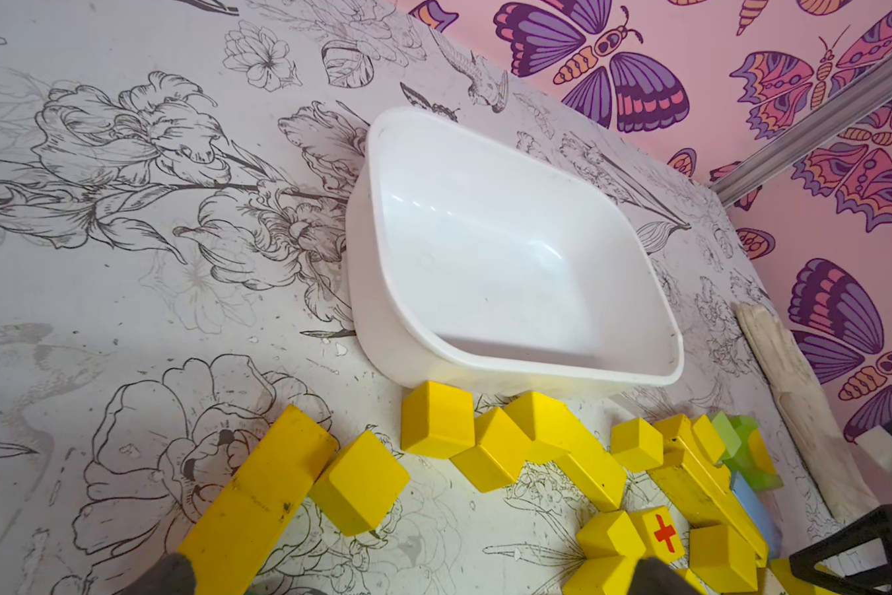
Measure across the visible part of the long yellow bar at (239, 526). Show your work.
True size ≈ 3.0 cm
Edge pixels: (209, 507), (272, 548)
Size in pixels = √((272 − 209)² + (548 − 507)²) = 75 px
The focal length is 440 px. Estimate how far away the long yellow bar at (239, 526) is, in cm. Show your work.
Distance from the camera = focal length × true size / size in pixels = 440 × 3.0 / 75 = 17.6 cm
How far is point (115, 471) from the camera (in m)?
0.178
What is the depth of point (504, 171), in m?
0.333
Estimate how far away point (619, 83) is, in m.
0.607
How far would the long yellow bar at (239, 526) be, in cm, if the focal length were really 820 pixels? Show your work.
Distance from the camera = focal length × true size / size in pixels = 820 × 3.0 / 75 = 32.8 cm
